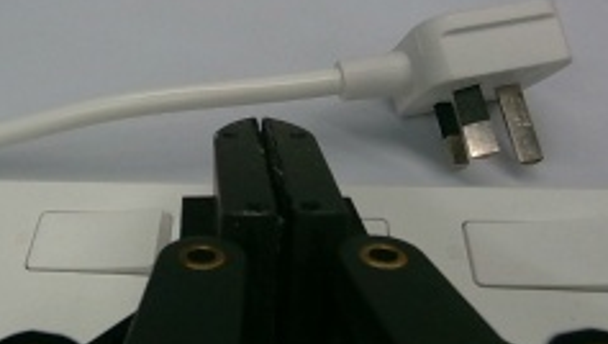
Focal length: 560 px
> Which one is closer to the lens, the power strip located at (532, 314) or the plug located at (478, 65), in this image?
power strip
> Which one is closer to the lens, the point at (198, 227) or the point at (119, 152), in this image?
point at (198, 227)
> Which one is closer to the lens, the point at (98, 19) or the point at (452, 258), in this image?
point at (452, 258)
> Is the point at (450, 245) more distant from the camera than 50 mm?
yep
> Say how far the plug located at (478, 65) is from the power strip located at (532, 314). Give it in millimetres. A rough figure will do. Digits only.
55
> In this image, is the point at (85, 206) over 90 mm away from the camera?
yep
> Along the viewing direction, how far away is the point at (398, 234) (millimetres)? A rough figure will do. Digits only.
114
